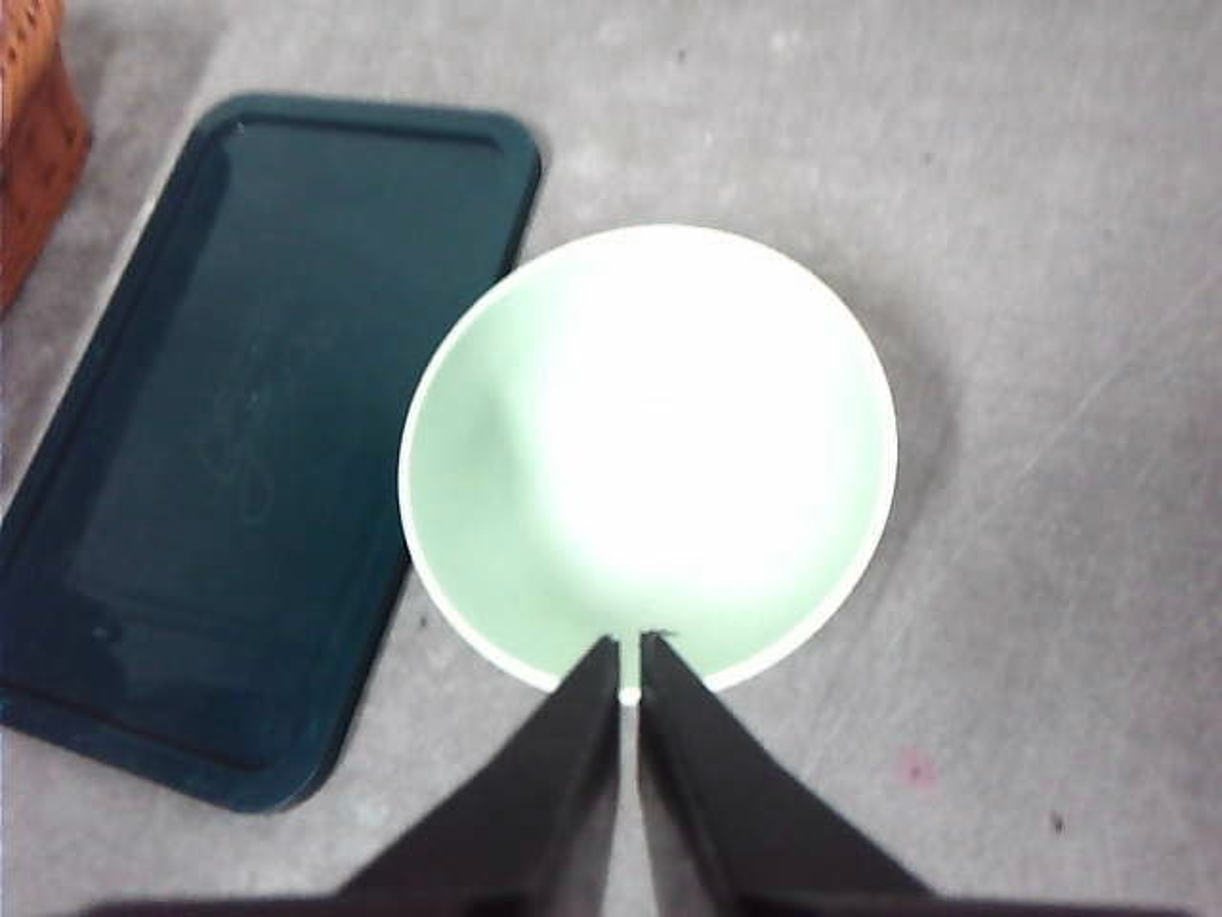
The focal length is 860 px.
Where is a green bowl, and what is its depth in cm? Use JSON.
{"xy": [652, 428], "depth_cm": 29.3}
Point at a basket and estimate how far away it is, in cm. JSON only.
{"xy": [44, 132], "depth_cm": 35.9}
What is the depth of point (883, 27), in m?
0.33
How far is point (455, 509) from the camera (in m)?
0.26
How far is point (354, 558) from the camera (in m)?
0.29
